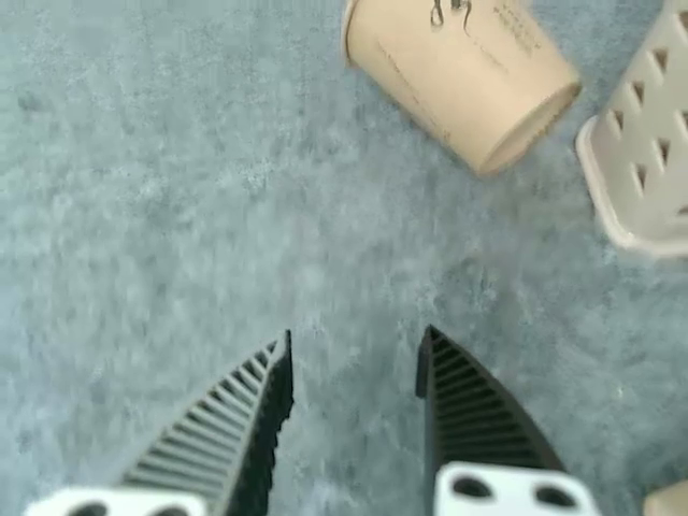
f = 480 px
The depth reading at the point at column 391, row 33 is 18.0 cm.
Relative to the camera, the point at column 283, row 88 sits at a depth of 22.7 cm.
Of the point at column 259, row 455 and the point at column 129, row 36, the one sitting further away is the point at column 129, row 36.
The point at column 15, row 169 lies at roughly 22.7 cm from the camera.
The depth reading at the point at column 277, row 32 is 23.8 cm.
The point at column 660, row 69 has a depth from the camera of 15.4 cm.
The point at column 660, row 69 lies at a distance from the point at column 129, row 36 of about 23.4 cm.
